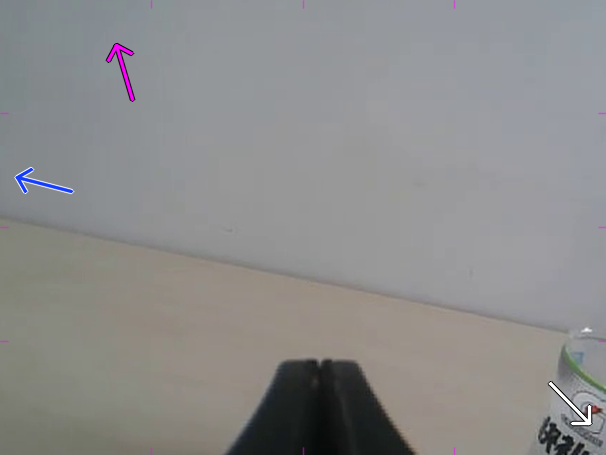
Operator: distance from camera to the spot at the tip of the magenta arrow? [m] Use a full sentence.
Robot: The spot at the tip of the magenta arrow is at a depth of 0.635 metres.
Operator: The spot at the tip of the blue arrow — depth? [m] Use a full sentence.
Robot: The photo places the spot at the tip of the blue arrow at a depth of 0.690 metres.
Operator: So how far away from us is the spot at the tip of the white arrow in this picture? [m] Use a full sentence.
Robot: From the look of it, the spot at the tip of the white arrow is 0.351 metres from the camera.
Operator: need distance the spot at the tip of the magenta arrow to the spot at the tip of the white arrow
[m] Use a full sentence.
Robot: The distance separating the spot at the tip of the magenta arrow and the spot at the tip of the white arrow is roughly 0.498 metres.
